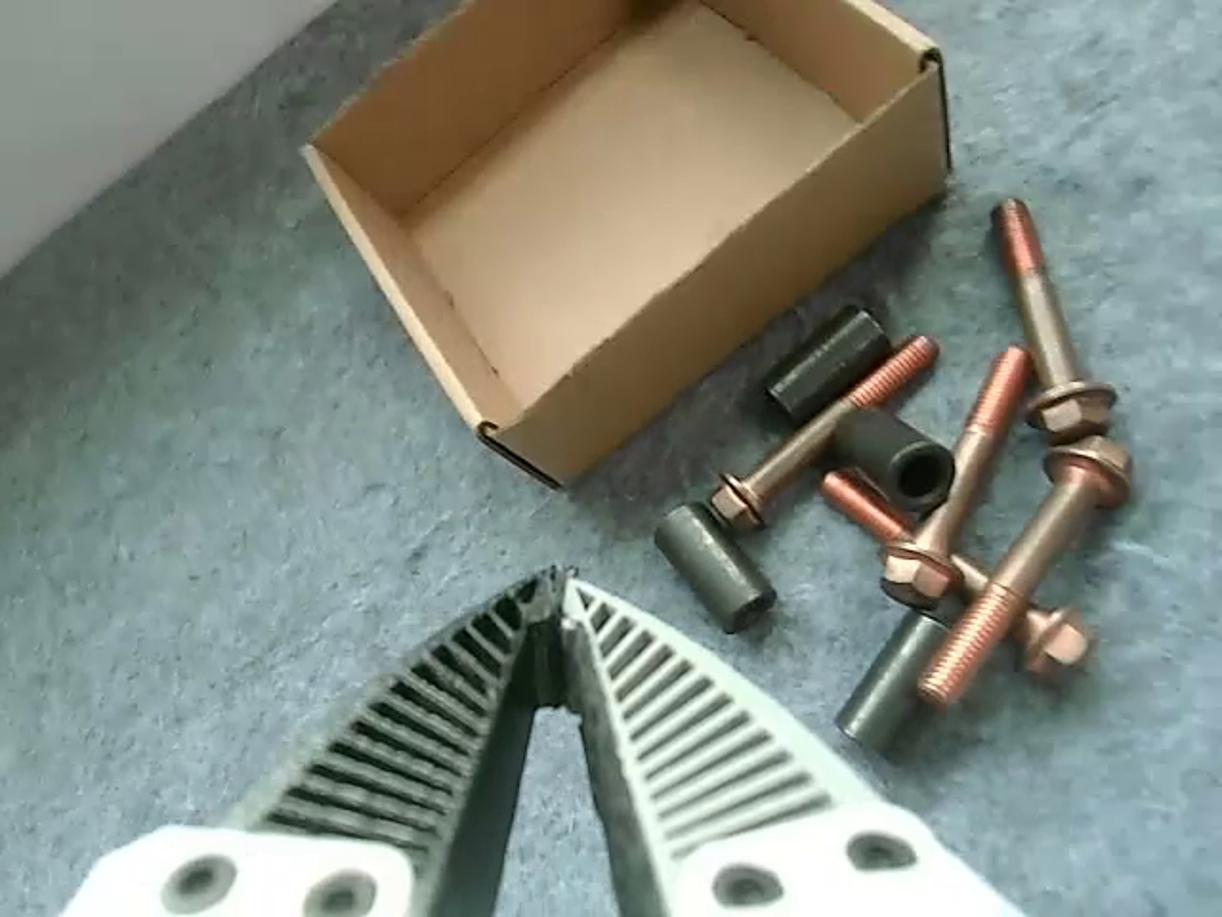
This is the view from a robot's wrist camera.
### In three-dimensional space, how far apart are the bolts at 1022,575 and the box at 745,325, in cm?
10.3 centimeters

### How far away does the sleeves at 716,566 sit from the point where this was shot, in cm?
22.9 centimeters

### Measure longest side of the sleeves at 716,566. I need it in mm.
35 millimeters

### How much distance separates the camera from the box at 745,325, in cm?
25.5 centimeters

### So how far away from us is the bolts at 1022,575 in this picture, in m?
0.197 meters

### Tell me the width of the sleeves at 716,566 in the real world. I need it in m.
0.017 meters

